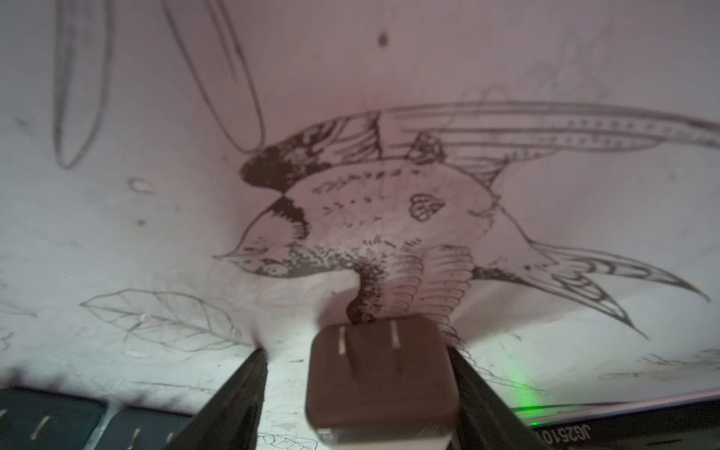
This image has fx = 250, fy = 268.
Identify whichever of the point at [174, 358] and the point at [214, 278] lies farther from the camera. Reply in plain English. The more distant is the point at [174, 358].
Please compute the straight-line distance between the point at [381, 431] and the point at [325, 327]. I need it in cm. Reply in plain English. It's about 3.1 cm.
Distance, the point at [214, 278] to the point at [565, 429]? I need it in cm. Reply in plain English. roughly 20.5 cm
